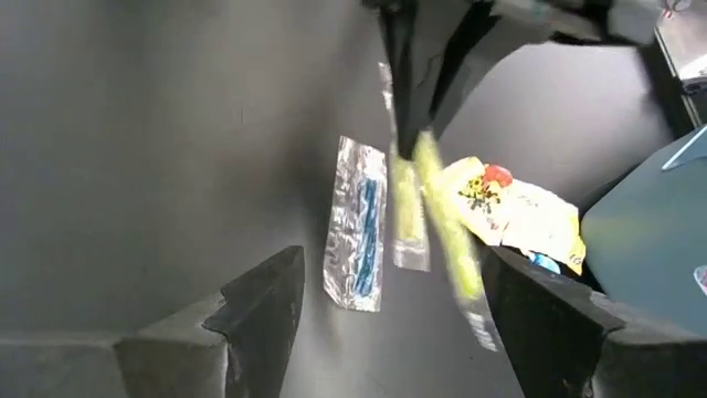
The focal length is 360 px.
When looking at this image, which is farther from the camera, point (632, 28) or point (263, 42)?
point (263, 42)

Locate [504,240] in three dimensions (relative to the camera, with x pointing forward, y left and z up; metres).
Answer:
(0.282, -0.115, -0.032)

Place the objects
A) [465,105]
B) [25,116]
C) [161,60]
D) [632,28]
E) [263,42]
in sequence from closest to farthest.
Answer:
[632,28]
[25,116]
[161,60]
[263,42]
[465,105]

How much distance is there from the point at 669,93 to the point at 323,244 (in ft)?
1.848

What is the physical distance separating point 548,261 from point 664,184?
0.324ft

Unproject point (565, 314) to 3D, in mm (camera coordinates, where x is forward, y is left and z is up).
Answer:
(69, -40, -22)

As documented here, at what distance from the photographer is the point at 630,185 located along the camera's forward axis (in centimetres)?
30.5

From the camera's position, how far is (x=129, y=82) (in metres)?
0.223

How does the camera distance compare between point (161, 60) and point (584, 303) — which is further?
point (161, 60)

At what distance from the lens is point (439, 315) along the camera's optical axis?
0.245m

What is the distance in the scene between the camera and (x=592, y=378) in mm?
63

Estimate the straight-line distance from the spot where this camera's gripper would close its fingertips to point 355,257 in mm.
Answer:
129

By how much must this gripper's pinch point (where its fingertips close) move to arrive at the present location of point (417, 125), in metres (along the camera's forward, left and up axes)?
(0.060, -0.017, 0.054)

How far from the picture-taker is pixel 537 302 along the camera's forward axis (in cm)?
7.8

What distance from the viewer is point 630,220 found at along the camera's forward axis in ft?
0.916

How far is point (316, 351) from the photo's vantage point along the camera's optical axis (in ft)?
0.679

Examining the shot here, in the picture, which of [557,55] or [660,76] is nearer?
[557,55]

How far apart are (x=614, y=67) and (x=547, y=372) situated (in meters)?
0.546

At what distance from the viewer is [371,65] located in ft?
1.002

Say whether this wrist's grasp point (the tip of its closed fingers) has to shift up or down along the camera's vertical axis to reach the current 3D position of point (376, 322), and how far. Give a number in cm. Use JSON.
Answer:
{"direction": "down", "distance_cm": 5.9}

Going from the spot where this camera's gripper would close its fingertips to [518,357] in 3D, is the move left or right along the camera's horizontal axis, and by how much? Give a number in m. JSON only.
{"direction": "right", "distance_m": 0.028}

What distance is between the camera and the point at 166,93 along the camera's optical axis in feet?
0.751

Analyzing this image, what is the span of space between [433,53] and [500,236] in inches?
6.99

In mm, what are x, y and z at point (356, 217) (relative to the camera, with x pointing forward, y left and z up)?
(246, 2, -11)

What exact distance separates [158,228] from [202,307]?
0.513ft

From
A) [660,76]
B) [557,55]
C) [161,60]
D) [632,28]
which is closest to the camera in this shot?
[632,28]
